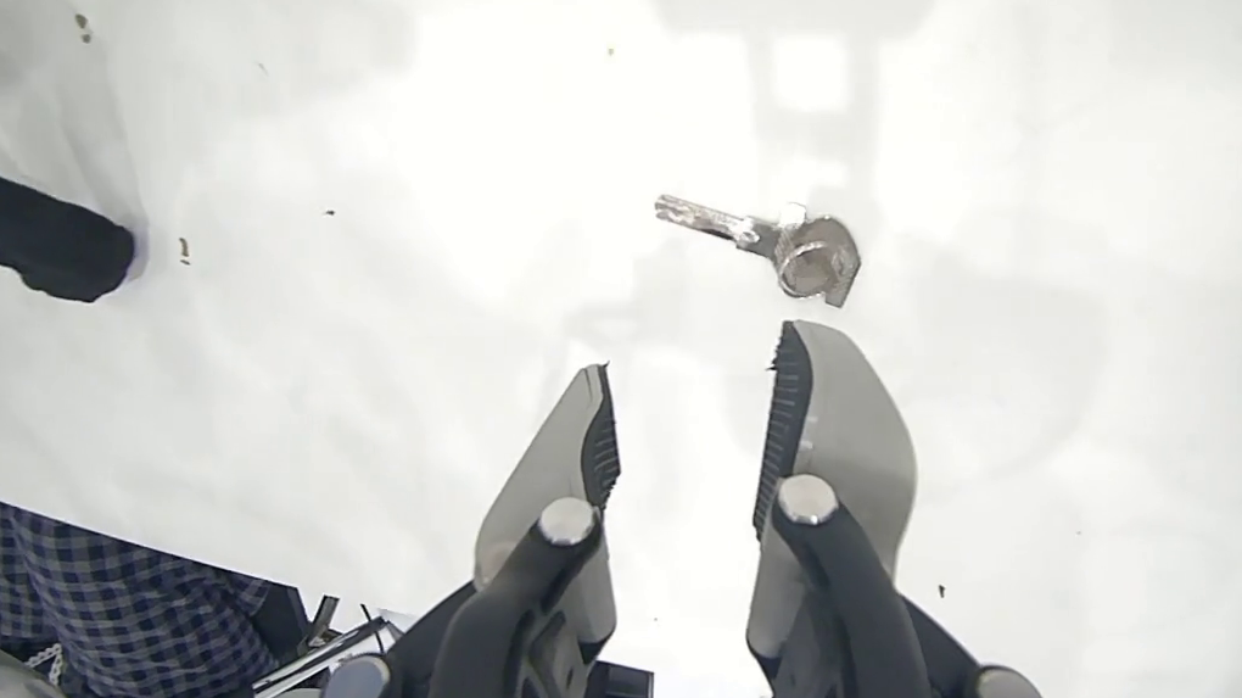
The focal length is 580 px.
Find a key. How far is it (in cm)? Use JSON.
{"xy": [768, 244], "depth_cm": 18.0}
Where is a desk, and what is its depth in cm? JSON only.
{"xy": [1036, 55], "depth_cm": 13.9}
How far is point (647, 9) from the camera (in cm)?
15.3
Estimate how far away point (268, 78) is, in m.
0.183
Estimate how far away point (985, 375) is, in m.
0.187
